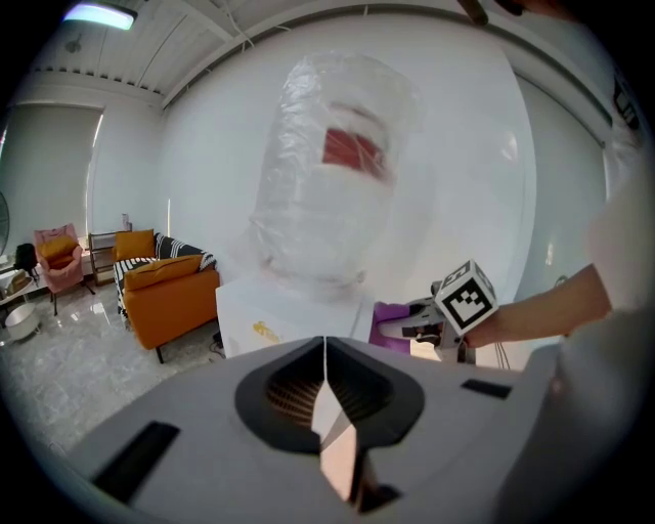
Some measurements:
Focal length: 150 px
Can you see whether the point at <357, 141> or the point at <195, 157> is farther from the camera? Tell me briefly.

The point at <195, 157> is deeper.

distance camera the point at <457, 199>
Give it in inches. Tell me briefly.

The point at <457, 199> sits about 19.9 inches away.

From the camera, how far is the point at <376, 183> in inches? Tell me briefly.

8.7 inches.

Need depth of the point at <194, 195> from the camera. Give it in inches. Tell me briefly.

Estimated at 42.1 inches.

From the viewpoint of this shot, is the point at <228, 161> under 80 inches away? Answer yes or no.

Yes

the depth at the point at <203, 307> in inches? Tell me briefly.

The camera is 39.3 inches from the point at <203, 307>.

If I drew a straight line from the point at <357, 141> to the point at <376, 183>, how long would it be in inches? Tell me briefly.

Best guess: 2.7 inches.

Could you work out the distance between the point at <203, 307> and the point at <228, 161> in inches? Tell me briefly.

roughly 44.0 inches

